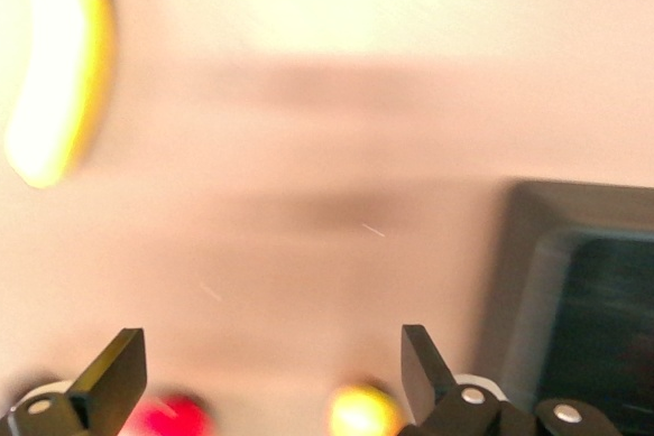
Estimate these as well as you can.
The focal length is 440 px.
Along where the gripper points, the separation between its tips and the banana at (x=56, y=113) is 15.3 cm.
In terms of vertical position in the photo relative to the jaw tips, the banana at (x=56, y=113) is further up.
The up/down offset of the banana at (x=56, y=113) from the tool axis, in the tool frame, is 9.1 cm up.
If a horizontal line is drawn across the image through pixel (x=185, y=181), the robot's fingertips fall below it.
